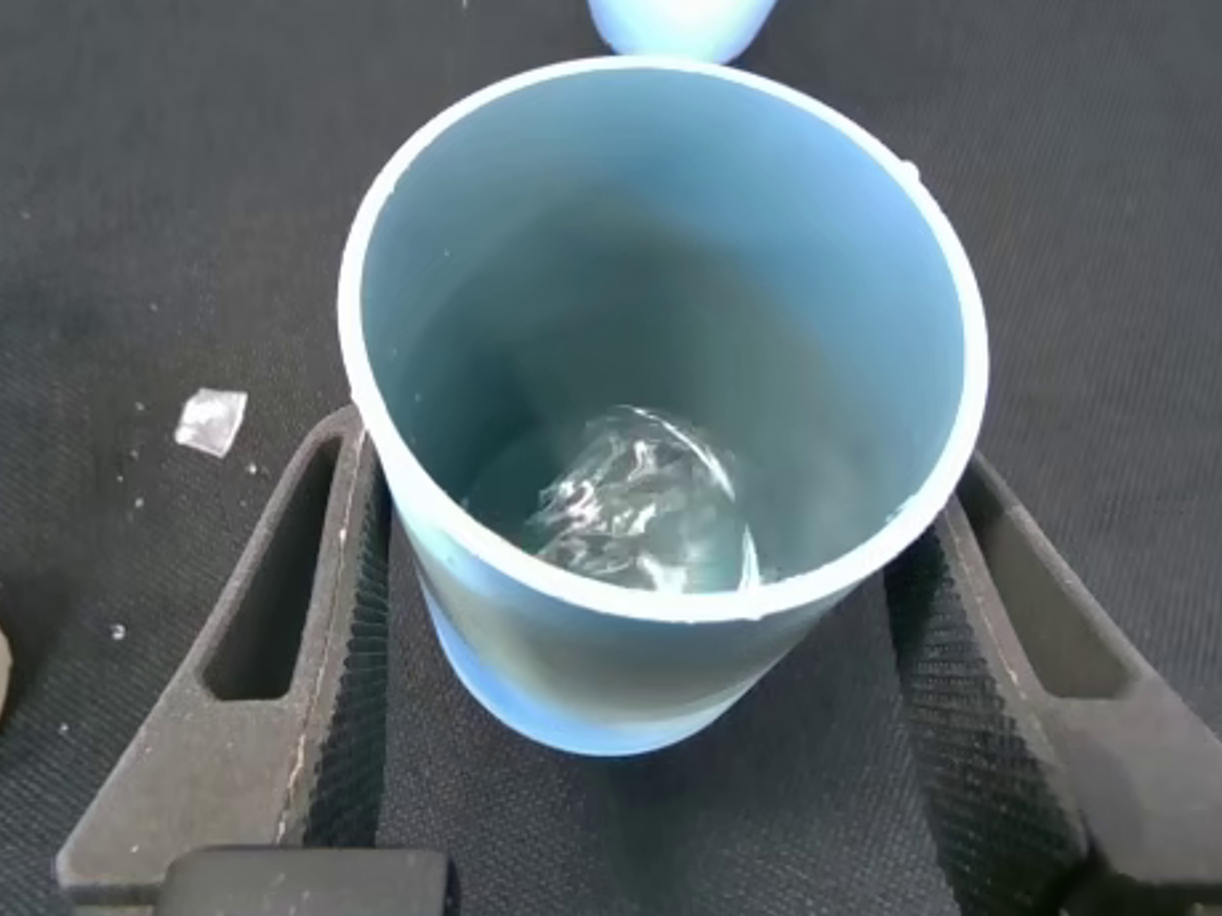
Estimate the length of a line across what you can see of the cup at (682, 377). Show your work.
Actual span ≈ 6.4 cm
Opposite edges: (389, 482), (971, 275)
Apparent span = √((971 - 389)² + (482 - 275)²) = 618 px
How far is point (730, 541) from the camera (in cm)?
15.2
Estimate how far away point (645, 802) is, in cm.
17.4
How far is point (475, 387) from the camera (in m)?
0.14
